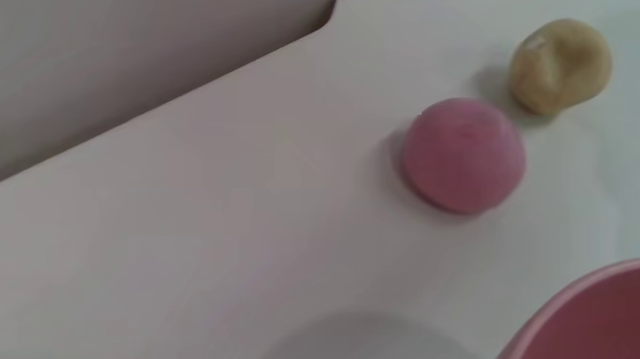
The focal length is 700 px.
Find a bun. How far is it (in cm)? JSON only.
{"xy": [562, 64], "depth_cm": 43.0}
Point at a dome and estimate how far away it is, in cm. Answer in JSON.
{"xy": [464, 155], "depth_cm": 36.2}
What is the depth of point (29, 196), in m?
0.33
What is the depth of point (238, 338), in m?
0.31
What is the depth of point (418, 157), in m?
0.38
